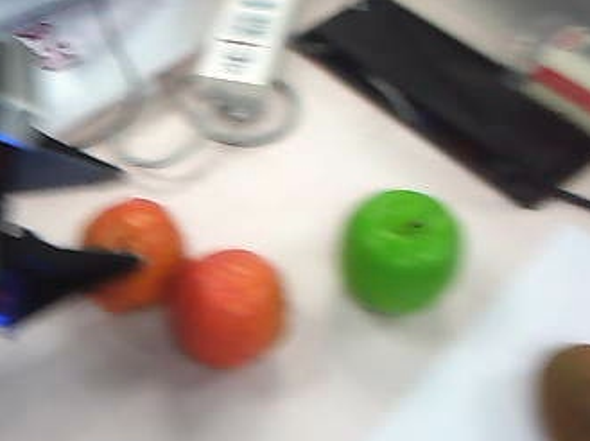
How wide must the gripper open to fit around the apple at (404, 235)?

70 mm

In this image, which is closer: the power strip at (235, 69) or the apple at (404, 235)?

the apple

